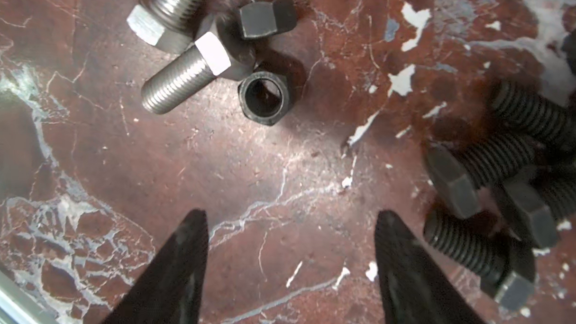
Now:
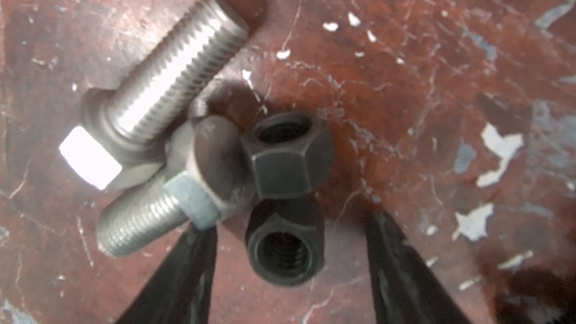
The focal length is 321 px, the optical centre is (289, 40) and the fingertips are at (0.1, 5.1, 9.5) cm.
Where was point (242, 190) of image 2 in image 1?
[245, 57]
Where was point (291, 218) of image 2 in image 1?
[270, 70]
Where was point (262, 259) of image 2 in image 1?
[248, 100]
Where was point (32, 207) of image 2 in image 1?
[88, 89]
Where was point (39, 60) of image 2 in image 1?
out of view
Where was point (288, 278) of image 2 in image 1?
[267, 116]
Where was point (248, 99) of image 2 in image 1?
out of view
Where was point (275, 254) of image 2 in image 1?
[259, 101]
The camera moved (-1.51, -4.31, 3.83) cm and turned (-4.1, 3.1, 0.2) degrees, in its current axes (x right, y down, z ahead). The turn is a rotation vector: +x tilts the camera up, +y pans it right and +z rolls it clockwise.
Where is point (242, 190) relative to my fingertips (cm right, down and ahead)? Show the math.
Same point in image 1: (245, 57)
Lens distortion: small
Without the rotation = (245, 57) rotated by (4.1, -3.1, -0.2) degrees = (227, 34)
Parallax in y = 34 - 190 = -156 px
Pixels from centre = 34 - 40 = -6 px
Depth = (focal length · move down - pixels from centre · move ahead) / parallax = (321 · (-4.31) - (-6) · 3.83) / (-156) = (-1383.51 - (-22.98)) / (-156) = -1360.53 / (-156) = 8.7 cm
Right of the camera ≈ -1.3 cm
Down from the camera ≈ 3.8 cm
Offset = (right, down, depth) - fingertips = (-1.3, 3.8, 8.7) - (0.1, 5.1, 9.5) = (-1.4, -1.3, -0.8) cm
If I closed now, would that point be between the fingertips? maybe
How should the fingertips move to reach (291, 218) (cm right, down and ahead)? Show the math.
Same point in image 1: (270, 70)
Lens distortion: small
Without the rotation = (270, 70) rotated by (4.1, -3.1, -0.2) degrees = (253, 47)
Parallax in y = 47 - 218 = -171 px
Pixels from centre = 47 - 40 = 7 px
Depth = (focal length · move down - pixels from centre · move ahead) / parallax = (321 · (-4.31) - 7 · 3.83) / (-171) = (-1383.51 - 26.81) / (-171) = -1410.32 / (-171) = 8.2 cm
Right of the camera ≈ 0.1 cm
Down from the camera ≈ 4.3 cm
Offset = (right, down, depth) - fingertips = (0.1, 4.3, 8.2) - (0.1, 5.1, 9.5) = (0.0, -0.8, -1.3) cm
If I closed now, would that point be between the fingertips? maybe
